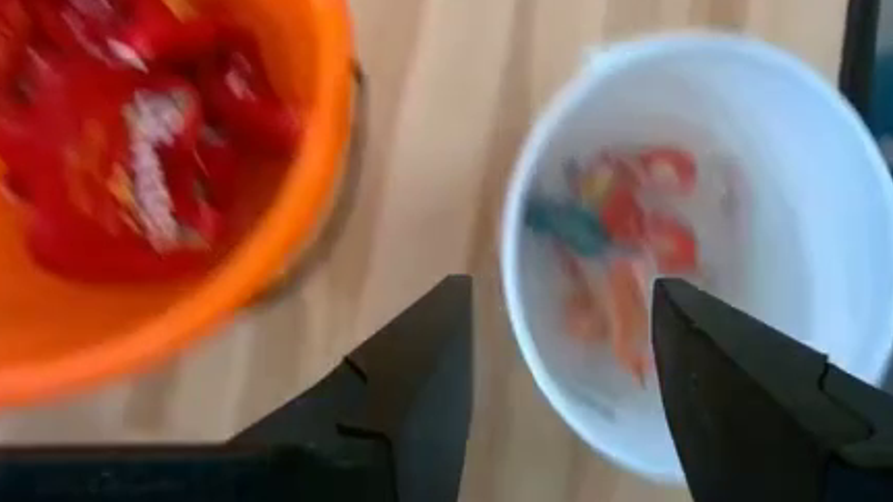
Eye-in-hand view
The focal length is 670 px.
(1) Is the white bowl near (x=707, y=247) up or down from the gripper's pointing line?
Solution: Down.
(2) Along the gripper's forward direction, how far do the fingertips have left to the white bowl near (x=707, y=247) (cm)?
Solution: 17.6 cm.
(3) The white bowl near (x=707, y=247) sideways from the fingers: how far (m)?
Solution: Right by 0.079 m.
